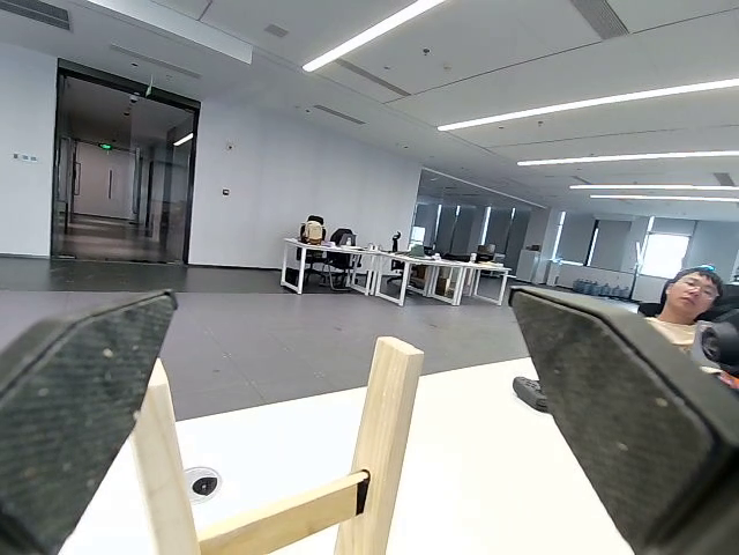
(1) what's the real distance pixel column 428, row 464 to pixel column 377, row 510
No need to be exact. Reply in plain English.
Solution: roughly 26 centimetres
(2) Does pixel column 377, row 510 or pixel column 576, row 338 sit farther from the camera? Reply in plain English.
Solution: It's pixel column 377, row 510.
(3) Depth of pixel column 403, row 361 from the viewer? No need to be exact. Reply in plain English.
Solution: Pixel column 403, row 361 sits about 22 centimetres away.
